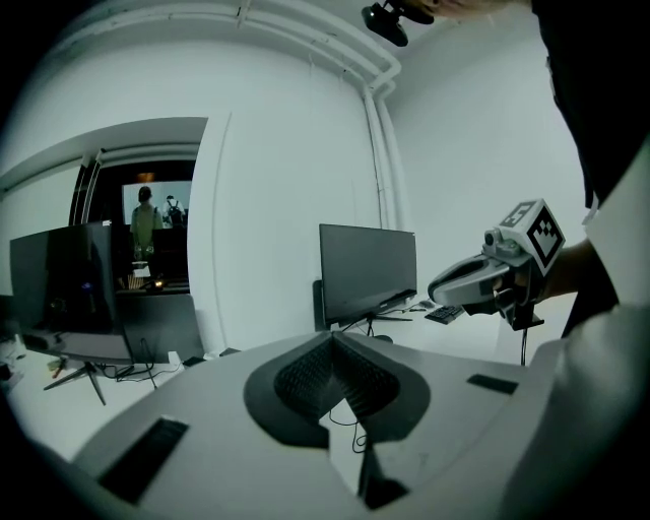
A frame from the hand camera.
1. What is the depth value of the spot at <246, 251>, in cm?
58.9 cm from the camera.
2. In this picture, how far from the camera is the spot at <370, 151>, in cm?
Close to 105.6 cm.
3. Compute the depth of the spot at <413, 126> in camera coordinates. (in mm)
Maybe 1006 mm.
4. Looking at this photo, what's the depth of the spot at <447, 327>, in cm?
I'd say 57.3 cm.
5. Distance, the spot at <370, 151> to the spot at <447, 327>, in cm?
Close to 128.9 cm.
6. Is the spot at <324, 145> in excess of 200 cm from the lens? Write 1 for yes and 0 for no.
0
